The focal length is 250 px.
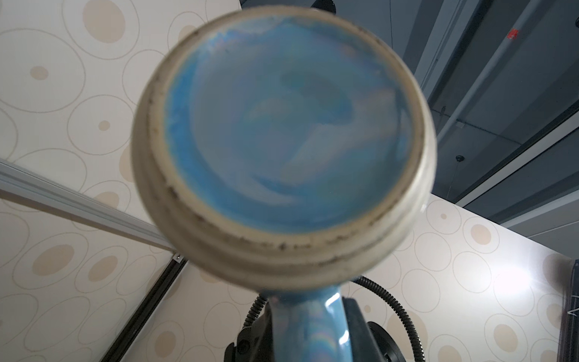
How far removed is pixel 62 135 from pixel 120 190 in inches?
6.11

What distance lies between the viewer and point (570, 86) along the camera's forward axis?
6.088ft

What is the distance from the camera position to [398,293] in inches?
27.31

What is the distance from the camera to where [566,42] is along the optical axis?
5.479 feet

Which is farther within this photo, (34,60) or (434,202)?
(434,202)

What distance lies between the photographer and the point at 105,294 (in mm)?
643

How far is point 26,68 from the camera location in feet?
1.163

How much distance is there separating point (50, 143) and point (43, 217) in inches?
4.98

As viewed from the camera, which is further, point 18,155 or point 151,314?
point 151,314

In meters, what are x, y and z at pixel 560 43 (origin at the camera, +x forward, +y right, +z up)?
(1.697, 2.084, 0.985)

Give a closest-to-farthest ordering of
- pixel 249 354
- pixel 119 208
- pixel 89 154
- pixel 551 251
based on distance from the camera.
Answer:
1. pixel 249 354
2. pixel 89 154
3. pixel 119 208
4. pixel 551 251

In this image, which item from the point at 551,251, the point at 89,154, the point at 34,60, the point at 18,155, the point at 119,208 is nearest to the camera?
the point at 34,60

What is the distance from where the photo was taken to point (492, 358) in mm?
608

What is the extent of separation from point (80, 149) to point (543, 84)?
307.1 cm

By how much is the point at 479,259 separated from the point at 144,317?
37.63 inches

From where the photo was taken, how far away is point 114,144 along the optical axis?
0.497 metres

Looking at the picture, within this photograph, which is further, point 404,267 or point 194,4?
point 404,267

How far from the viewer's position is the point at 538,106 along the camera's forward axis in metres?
2.117

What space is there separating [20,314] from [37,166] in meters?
0.274

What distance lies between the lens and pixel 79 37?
0.383 meters

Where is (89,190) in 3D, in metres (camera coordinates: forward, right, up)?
(0.497, -0.361, -0.015)

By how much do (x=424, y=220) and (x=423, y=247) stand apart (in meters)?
0.078

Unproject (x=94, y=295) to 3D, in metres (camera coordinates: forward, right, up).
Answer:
(0.617, -0.429, -0.236)
